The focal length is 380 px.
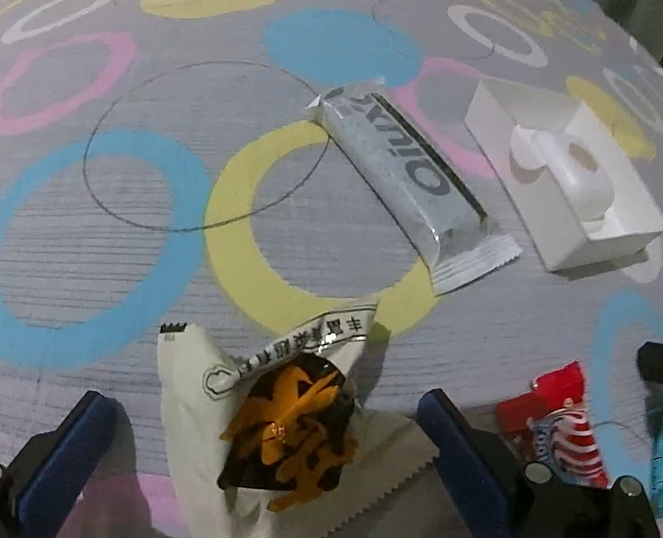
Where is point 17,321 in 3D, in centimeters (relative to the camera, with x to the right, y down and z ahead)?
(-10.6, 1.7, 9.7)

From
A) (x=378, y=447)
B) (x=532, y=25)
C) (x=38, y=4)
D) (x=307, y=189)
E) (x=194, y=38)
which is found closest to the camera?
(x=378, y=447)

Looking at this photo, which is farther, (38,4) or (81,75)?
(38,4)

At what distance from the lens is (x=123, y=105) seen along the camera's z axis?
15.3 cm

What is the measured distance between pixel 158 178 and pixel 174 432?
3.89 inches

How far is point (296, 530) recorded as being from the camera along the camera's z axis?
8.2cm

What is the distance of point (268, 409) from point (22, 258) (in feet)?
0.36

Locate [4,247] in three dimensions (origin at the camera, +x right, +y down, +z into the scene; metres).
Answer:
(-0.125, -0.010, 0.107)

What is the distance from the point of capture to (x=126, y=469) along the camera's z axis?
0.280 feet

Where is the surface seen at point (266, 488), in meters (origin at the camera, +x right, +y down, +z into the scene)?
(-0.013, 0.051, 0.078)

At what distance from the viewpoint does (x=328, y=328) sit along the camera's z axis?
0.09 metres

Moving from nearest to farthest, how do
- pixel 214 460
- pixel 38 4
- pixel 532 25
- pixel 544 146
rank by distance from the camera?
pixel 214 460
pixel 544 146
pixel 38 4
pixel 532 25

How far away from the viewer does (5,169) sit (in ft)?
0.41

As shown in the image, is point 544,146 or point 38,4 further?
point 38,4

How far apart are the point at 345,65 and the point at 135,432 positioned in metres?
0.20

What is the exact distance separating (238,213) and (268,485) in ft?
0.30

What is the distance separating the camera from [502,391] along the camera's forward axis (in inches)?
4.75

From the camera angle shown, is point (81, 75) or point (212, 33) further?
point (212, 33)

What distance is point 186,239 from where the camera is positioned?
0.407 ft

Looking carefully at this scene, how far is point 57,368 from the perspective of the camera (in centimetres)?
9.3

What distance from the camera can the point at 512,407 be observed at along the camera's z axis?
0.11 m

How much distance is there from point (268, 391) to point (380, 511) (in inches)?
2.13
